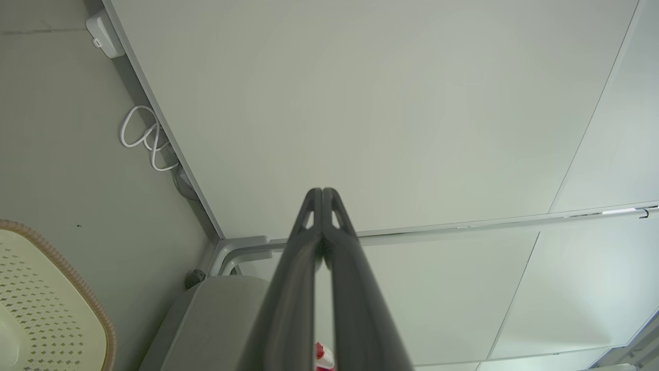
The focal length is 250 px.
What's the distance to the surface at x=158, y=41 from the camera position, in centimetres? The distance between the lens and the surface at x=158, y=41 is 57.8 cm.
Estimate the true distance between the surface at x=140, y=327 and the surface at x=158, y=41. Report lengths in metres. Going straight from the surface at x=140, y=327 to the surface at x=158, y=41 covers 0.705 m.
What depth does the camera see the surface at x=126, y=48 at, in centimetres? The depth of the surface at x=126, y=48 is 58.3 cm.
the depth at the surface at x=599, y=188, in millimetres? From where the picture was taken, the surface at x=599, y=188 is about 795 mm away.
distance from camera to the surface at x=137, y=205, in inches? From the lens, the surface at x=137, y=205 is about 25.7 in away.
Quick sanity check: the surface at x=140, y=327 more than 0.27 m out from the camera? Yes.
